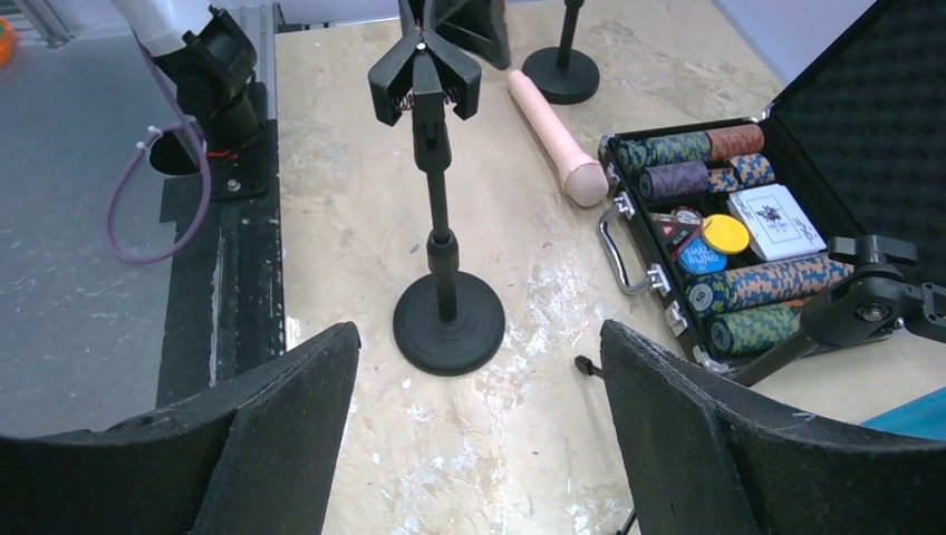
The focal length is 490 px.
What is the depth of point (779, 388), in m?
0.46
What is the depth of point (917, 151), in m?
0.46
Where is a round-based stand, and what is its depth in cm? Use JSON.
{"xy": [447, 348], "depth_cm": 45.7}
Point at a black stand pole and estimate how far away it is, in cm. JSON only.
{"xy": [562, 73], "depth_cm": 66.2}
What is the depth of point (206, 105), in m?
0.50
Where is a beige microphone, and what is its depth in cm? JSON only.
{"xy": [582, 178], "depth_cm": 53.2}
